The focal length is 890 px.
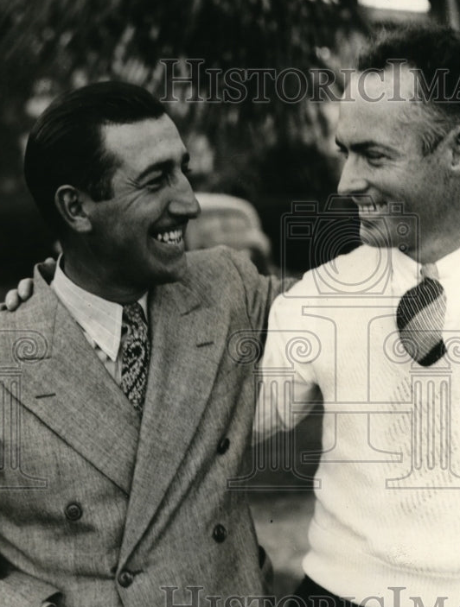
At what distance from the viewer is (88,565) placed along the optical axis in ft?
6.90

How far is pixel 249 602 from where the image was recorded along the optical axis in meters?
2.19

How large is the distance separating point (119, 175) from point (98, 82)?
0.86 ft

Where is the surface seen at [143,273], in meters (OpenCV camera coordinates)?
(-0.21, -0.07, 2.17)

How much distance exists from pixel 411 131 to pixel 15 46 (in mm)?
1003

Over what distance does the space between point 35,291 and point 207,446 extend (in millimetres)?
569

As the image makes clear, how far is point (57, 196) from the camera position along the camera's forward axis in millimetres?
2178

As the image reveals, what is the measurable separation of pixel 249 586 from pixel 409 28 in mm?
1458

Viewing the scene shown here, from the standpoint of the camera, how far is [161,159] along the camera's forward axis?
2.15 m

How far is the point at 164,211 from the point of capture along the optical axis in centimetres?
215

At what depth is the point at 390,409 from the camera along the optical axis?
7.24ft

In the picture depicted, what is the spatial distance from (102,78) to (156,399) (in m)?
0.80

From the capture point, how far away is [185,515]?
213cm

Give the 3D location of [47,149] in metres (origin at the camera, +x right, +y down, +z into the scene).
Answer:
(-0.44, -0.37, 2.19)

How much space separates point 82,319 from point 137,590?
0.67 meters

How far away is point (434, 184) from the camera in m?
2.19

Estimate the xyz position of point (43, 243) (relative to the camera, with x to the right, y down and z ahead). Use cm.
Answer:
(-46, -15, 221)

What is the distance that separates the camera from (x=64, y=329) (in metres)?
2.16
